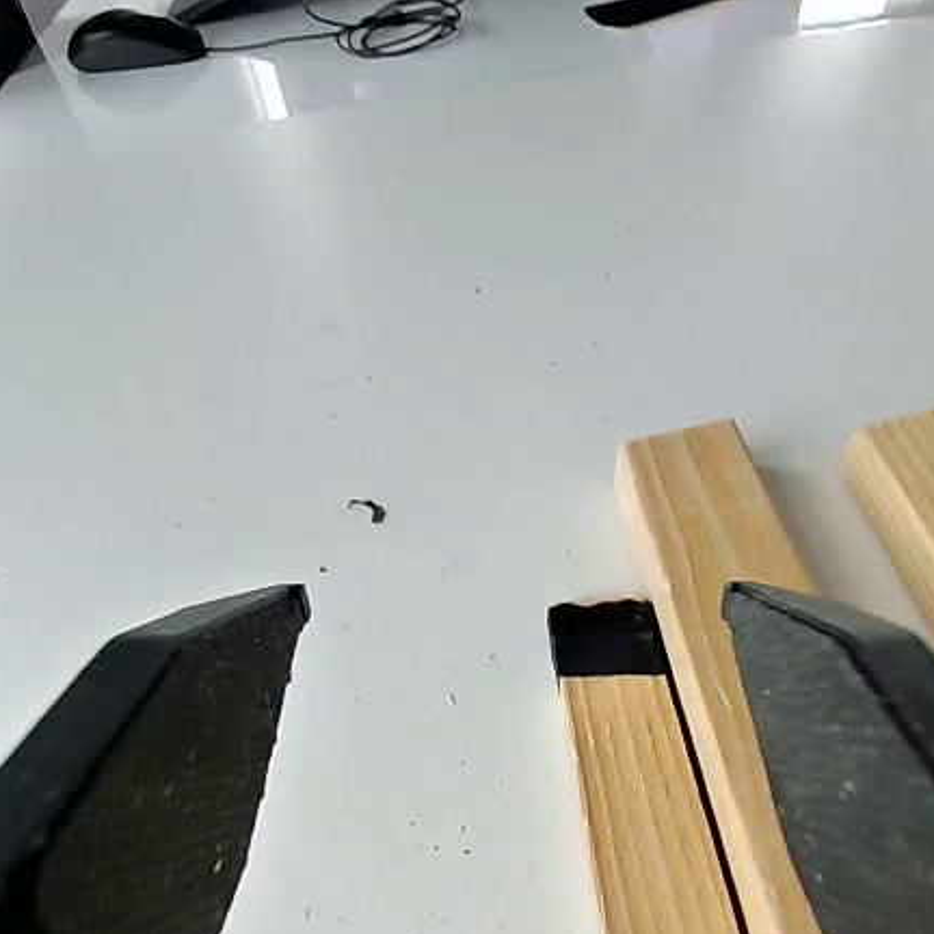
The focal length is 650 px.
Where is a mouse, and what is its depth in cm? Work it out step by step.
Location: (117, 39)
Endpoints: (71, 45), (198, 30)
Apparent size = sqrt((198 - 71)**2 + (45 - 30)**2) = 128 px
Real size ~ 9.7 cm
Depth = focal length * real size / apparent size = 650 * 9.7 / 128 = 49.3 cm
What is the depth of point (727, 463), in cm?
18.4
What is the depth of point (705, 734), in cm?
14.2
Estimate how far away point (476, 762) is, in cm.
15.1
